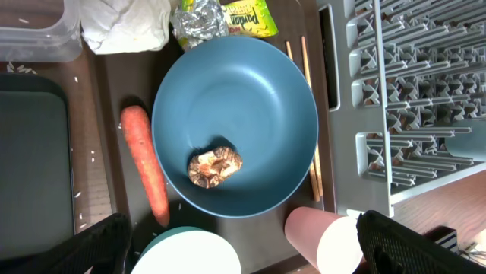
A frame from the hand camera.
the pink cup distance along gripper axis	135 mm.
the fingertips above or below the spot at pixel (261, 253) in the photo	Above.
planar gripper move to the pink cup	Right: 89 mm, then down: 150 mm.
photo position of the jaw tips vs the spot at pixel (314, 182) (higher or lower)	Lower.
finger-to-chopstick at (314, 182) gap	298 mm.
